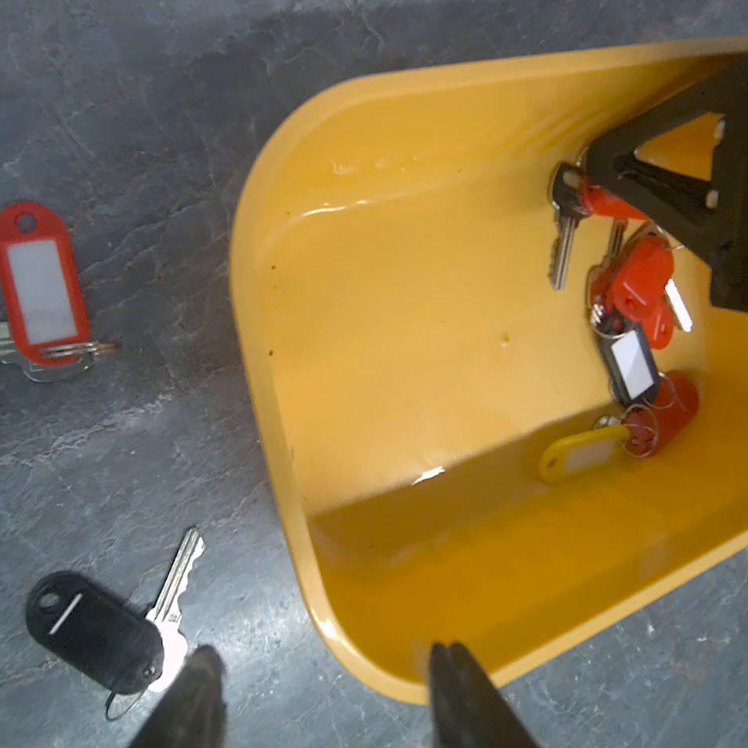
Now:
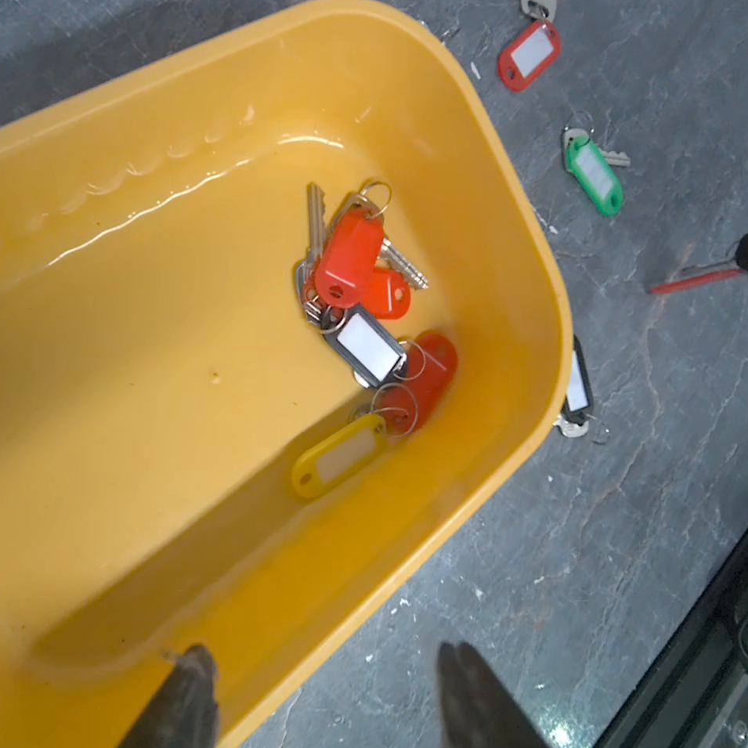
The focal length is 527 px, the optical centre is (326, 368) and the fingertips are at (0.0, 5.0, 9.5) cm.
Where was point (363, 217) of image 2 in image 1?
[660, 246]
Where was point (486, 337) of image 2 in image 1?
[743, 393]
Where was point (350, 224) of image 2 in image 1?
[647, 248]
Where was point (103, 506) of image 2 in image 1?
[391, 419]
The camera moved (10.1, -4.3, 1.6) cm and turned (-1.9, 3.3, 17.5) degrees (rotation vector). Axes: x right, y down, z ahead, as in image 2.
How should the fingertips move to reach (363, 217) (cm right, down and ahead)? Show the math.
Same point in image 1: (660, 246)
Lens distortion: small
With the camera's turn undone = (660, 246) rotated by (1.9, -3.3, -17.5) degrees = (570, 143)
Disparity in x = 570 − 363 = 207 px
Pixels from centre = 570 − 326 = 244 px
Depth = (focal length × move right − pixels from centre × move ahead) ÷ disparity = (527 × 10.1 − 244 × 1.6) ÷ 207 = (5322.7 − 390.4) ÷ 207 = 4932.3 ÷ 207 = 23.8 cm
Right of the camera ≈ 1.7 cm
Down from the camera ≈ -6.4 cm
From the fingertips = (right, down, depth) − fingertips = (1.7, -6.4, 23.8) − (0.0, 5.0, 9.5) = (1.7, -11.4, 14.3) cm
Between the fingers? no
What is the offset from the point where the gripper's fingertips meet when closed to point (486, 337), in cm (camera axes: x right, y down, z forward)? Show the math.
Same point in image 1: (743, 393)
Lens distortion: small
With the camera's turn undone = (743, 393) rotated by (1.9, -3.3, -17.5) degrees = (683, 258)
Disparity in x = 683 − 486 = 197 px
Pixels from centre = 683 − 326 = 357 px
Depth = (focal length × move right − pixels from centre × move ahead) ÷ disparity = (527 × 10.1 − 357 × 1.6) ÷ 197 = (5322.7 − 571.2) ÷ 197 = 4751.5 ÷ 197 = 24.1 cm
Right of the camera = (x − centre x) × depth ÷ focal length = (486 − 326) × 24.1 ÷ 527 = 7.3 cm
Down from the camera = (y − centre y) × depth ÷ focal length = (337 − 368) × 24.1 ÷ 527 = -1.4 cm
From the fingertips = (right, down, depth) − fingertips = (7.3, -1.4, 24.1) − (0.0, 5.0, 9.5) = (7.3, -6.4, 14.6) cm
Between the fingers? no
